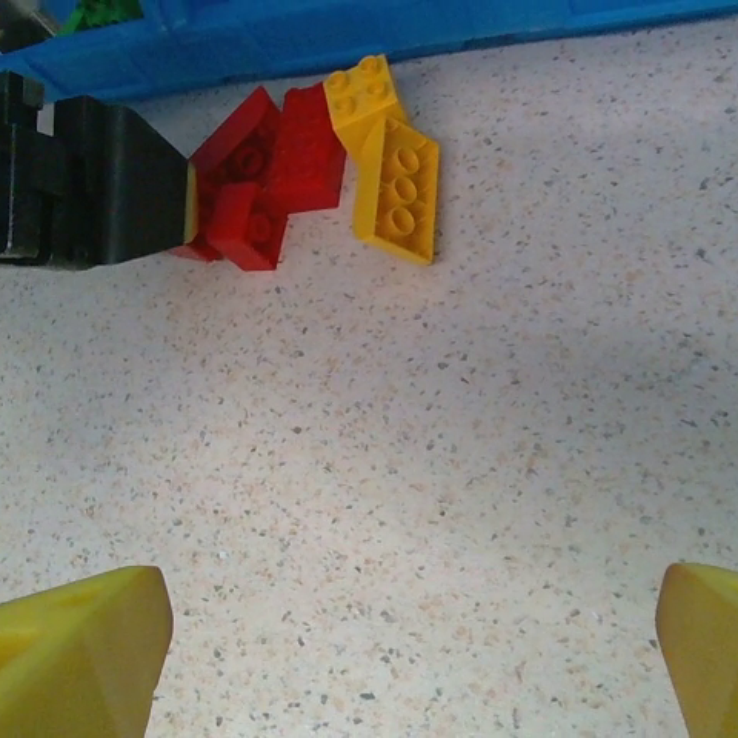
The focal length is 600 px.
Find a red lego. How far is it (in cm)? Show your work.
Position in the image: (303, 180)
Edges: (299, 211), (319, 83)
Apparent size = √((319 - 299)² + (211 - 83)²) = 130 px
Physical size ≈ 6.6 cm
Depth = focal length × physical size / apparent size = 600 × 6.6 / 130 = 30.5 cm
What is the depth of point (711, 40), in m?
0.262
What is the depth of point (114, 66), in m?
0.337
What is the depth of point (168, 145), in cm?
24.4
